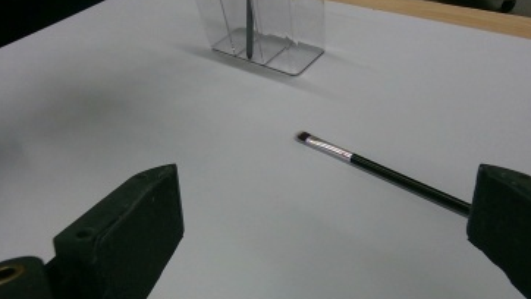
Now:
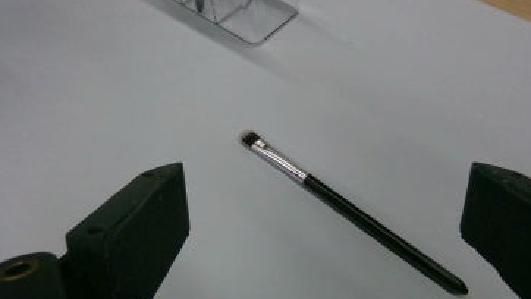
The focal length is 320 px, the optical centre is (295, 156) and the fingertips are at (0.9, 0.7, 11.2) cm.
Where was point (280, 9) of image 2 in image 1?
[311, 50]
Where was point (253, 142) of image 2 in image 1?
[306, 138]
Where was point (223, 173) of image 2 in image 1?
[285, 161]
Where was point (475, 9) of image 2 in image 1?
[466, 33]
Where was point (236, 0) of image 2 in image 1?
[277, 48]
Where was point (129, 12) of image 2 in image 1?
[196, 66]
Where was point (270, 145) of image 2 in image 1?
[320, 138]
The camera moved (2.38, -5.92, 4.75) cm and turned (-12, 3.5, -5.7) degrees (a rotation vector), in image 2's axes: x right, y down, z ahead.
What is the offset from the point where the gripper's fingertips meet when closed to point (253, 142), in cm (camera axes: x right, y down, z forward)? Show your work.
Same point in image 1: (306, 138)
Lens distortion: small
Corrected for the turn = (306, 138) rotated by (12, -3.5, 5.7) degrees = (292, 69)
Parallax in y = 69 - 142 = -73 px
Pixels from centre = 69 - 156 = -87 px
Depth = (focal length * move down - pixels from centre * move ahead) / parallax = (320 * (-5.92) - (-87) * 4.75) / (-73) = (-1894.4 - (-413.25)) / (-73) = -1481.15 / (-73) = 20.3 cm
Right of the camera = (x - centre x) * depth / focal length = (253 - 295) * 20.3 / 320 = -2.7 cm
Down from the camera = (y - centre y) * depth / focal length = (142 - 156) * 20.3 / 320 = -0.9 cm
From the fingertips = (right, down, depth) - fingertips = (-2.7, -0.9, 20.3) - (0.9, 0.7, 11.2) = (-3.6, -1.6, 9.1) cm
Between the fingers? no
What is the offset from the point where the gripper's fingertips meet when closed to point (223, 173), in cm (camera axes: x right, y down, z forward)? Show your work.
Same point in image 1: (285, 161)
Lens distortion: small
Corrected for the turn = (285, 161) rotated by (12, -3.5, 5.7) degrees = (268, 91)
Parallax in y = 91 - 173 = -82 px
Pixels from centre = 91 - 156 = -65 px
Depth = (focal length * move down - pixels from centre * move ahead) / parallax = (320 * (-5.92) - (-65) * 4.75) / (-82) = (-1894.4 - (-308.75)) / (-82) = -1585.65 / (-82) = 19.3 cm
Right of the camera = (x - centre x) * depth / focal length = (223 - 295) * 19.3 / 320 = -4.3 cm
Down from the camera = (y - centre y) * depth / focal length = (173 - 156) * 19.3 / 320 = 1.0 cm
From the fingertips = (right, down, depth) - fingertips = (-4.3, 1.0, 19.3) - (0.9, 0.7, 11.2) = (-5.2, 0.3, 8.1) cm
Between the fingers? no
